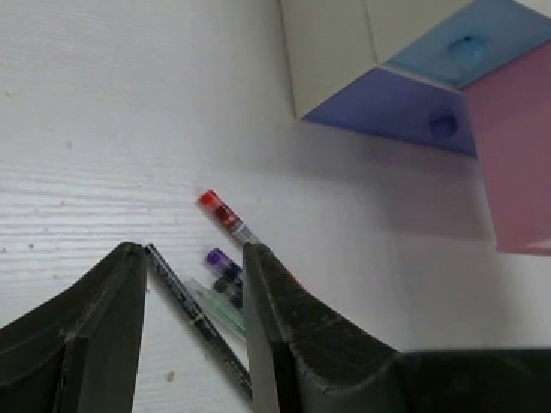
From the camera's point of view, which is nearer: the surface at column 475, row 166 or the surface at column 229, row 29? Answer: the surface at column 229, row 29
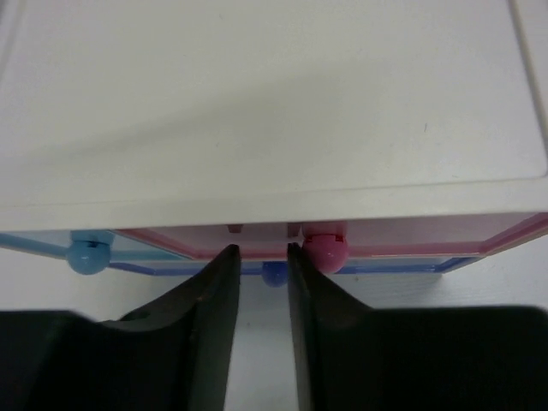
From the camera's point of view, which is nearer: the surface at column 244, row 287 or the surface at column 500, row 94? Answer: the surface at column 500, row 94
